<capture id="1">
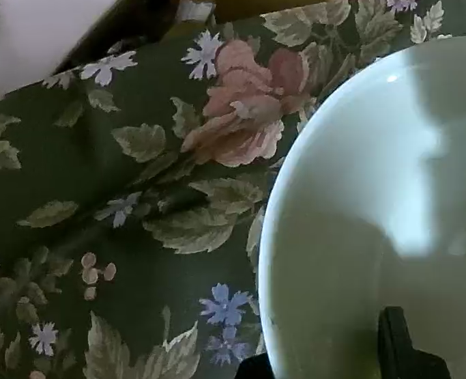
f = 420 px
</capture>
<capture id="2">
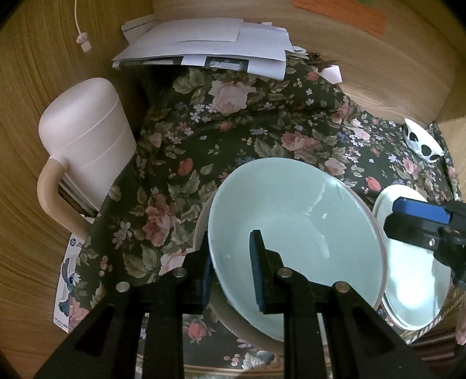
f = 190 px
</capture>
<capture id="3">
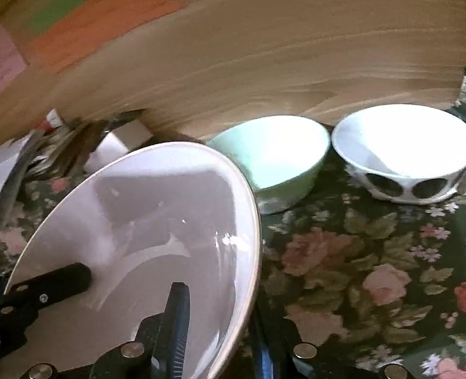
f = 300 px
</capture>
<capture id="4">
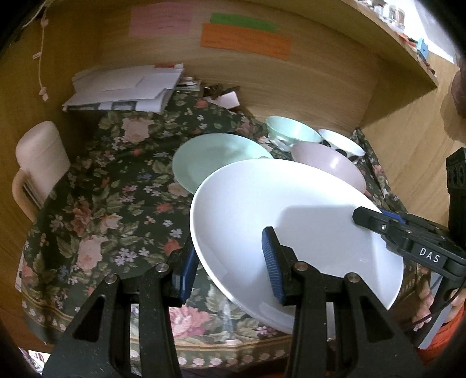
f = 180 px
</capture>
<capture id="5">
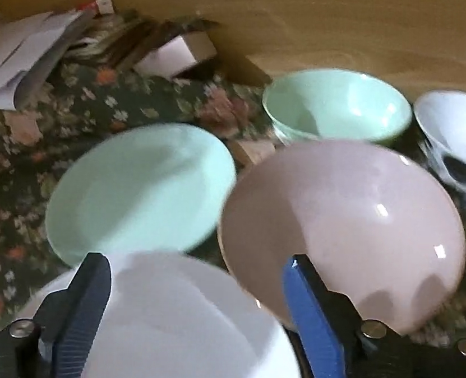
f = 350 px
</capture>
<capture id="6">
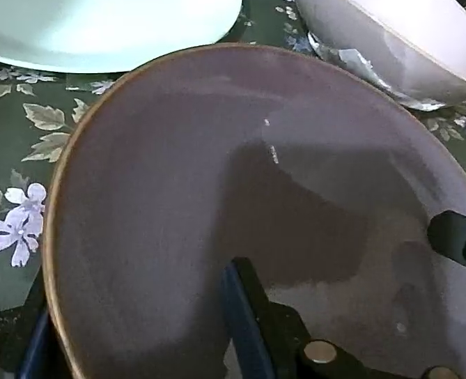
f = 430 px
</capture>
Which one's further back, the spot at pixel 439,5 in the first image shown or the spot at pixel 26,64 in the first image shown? spot at pixel 439,5 in the first image shown
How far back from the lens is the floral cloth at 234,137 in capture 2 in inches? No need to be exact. 10
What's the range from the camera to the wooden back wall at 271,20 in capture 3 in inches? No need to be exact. 11
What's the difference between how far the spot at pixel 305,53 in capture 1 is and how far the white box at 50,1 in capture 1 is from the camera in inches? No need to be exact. 2
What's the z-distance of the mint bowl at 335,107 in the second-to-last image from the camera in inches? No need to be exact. 14
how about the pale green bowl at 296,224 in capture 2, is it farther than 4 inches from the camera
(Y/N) Y
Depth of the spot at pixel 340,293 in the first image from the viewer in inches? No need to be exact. 4
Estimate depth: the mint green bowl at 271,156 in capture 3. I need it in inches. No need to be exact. 14
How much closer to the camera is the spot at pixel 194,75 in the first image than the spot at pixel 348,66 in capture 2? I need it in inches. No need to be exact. 6
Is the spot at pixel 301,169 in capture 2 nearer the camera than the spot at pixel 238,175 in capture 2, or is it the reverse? spot at pixel 238,175 in capture 2
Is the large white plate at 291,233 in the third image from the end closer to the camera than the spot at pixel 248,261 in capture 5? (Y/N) Y
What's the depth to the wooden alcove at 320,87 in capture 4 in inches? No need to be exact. 15
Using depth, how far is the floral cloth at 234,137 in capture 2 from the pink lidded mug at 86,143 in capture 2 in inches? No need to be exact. 8
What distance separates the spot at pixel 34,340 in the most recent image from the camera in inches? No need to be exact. 3
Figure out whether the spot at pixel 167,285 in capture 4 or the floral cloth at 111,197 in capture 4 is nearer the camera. spot at pixel 167,285 in capture 4
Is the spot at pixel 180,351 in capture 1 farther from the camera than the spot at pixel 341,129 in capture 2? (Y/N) N
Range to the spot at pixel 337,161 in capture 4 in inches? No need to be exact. 13
